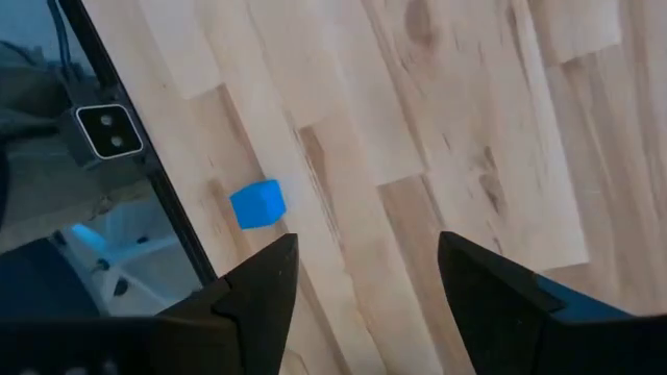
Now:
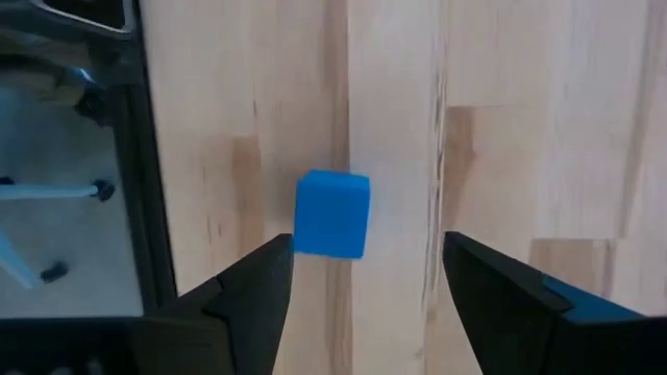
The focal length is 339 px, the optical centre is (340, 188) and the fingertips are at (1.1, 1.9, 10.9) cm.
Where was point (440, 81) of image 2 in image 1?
[289, 117]
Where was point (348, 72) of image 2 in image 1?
[244, 127]
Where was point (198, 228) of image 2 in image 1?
[208, 231]
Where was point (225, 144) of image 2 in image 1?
[204, 185]
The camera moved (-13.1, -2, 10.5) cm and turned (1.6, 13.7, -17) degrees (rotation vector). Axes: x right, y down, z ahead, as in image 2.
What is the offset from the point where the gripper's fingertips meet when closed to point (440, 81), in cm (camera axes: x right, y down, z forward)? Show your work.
Match in image 1: (289, 117)
Lens distortion: small
With the camera's turn undone = (289, 117) rotated by (-1.6, -13.7, 17) degrees = (227, 98)
Shift in x = 227 - 440 = -213 px
Pixels from centre = 227 - 340 = -113 px
Depth = (focal length * move right - pixels from centre * move ahead) / shift = (339 * (-13.1) - (-113) * 10.5) / (-213) = (-4440.9 - (-1186.5)) / (-213) = -3254.4 / (-213) = 15.3 cm
Right of the camera = (x - centre x) * depth / focal length = (440 - 340) * 15.3 / 339 = 4.5 cm
Down from the camera = (y - centre y) * depth / focal length = (81 - 188) * 15.3 / 339 = -4.8 cm
From the fingertips = (right, down, depth) - fingertips = (4.5, -4.8, 15.3) - (1.1, 1.9, 10.9) = (3.4, -6.7, 4.4) cm
Between the fingers? no
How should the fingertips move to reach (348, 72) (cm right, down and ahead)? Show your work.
Match in image 1: (244, 127)
Lens distortion: small
With the camera's turn undone = (244, 127) rotated by (-1.6, -13.7, 17) degrees = (174, 91)
Shift in x = 174 - 348 = -174 px
Pixels from centre = 174 - 340 = -166 px
Depth = (focal length * move right - pixels from centre * move ahead) / shift = (339 * (-13.1) - (-166) * 10.5) / (-174) = (-4440.9 - (-1743)) / (-174) = -2697.9 / (-174) = 15.5 cm
Right of the camera = (x - centre x) * depth / focal length = (348 - 340) * 15.5 / 339 = 0.4 cm
Down from the camera = (y - centre y) * depth / focal length = (72 - 188) * 15.5 / 339 = -5.3 cm
From the fingertips = (right, down, depth) - fingertips = (0.4, -5.3, 15.5) - (1.1, 1.9, 10.9) = (-0.7, -7.2, 4.6) cm
Between the fingers? no
